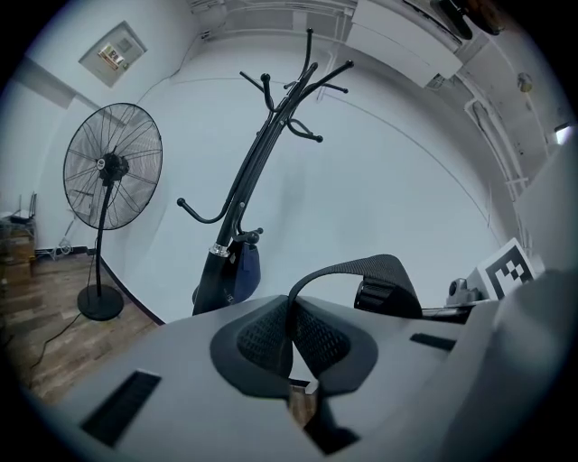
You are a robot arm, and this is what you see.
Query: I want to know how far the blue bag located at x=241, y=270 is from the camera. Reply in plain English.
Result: Its depth is about 37.2 centimetres.
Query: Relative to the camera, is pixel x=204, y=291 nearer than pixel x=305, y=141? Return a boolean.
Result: True
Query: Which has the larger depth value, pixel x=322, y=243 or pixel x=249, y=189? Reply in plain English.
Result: The farther one is pixel x=322, y=243.
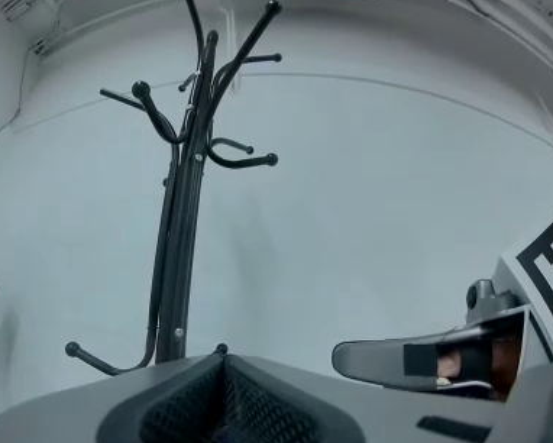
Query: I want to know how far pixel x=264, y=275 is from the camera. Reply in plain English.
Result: Its depth is about 73.9 centimetres.
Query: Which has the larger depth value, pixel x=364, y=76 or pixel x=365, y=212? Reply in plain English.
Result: The farther one is pixel x=364, y=76.
